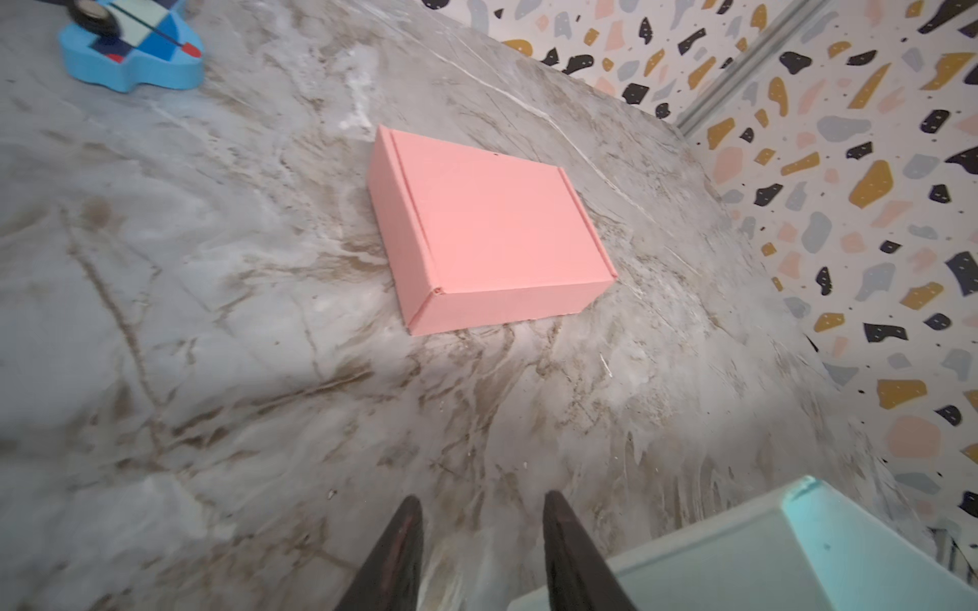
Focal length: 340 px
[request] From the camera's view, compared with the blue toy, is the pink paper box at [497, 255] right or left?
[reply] right
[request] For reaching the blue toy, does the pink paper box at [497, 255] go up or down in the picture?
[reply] up
